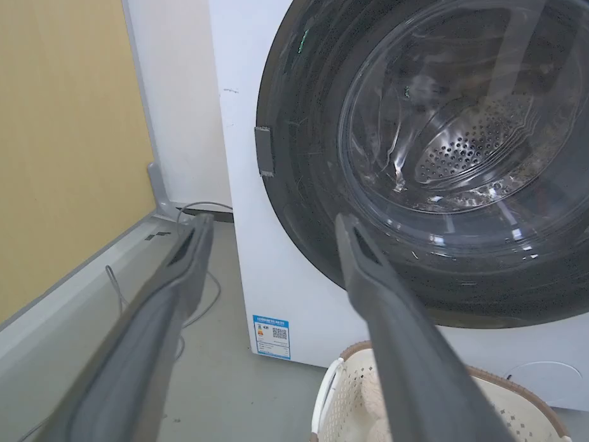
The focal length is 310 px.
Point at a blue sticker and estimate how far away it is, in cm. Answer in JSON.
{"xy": [271, 336], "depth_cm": 59.8}
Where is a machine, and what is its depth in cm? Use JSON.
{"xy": [244, 238], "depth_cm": 49.9}
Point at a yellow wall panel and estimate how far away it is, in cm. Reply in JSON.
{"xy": [4, 144], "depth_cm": 65.0}
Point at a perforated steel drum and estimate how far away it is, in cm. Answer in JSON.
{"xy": [473, 144], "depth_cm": 39.9}
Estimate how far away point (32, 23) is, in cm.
66.1
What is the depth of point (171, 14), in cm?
89.7
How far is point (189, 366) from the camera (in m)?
0.663
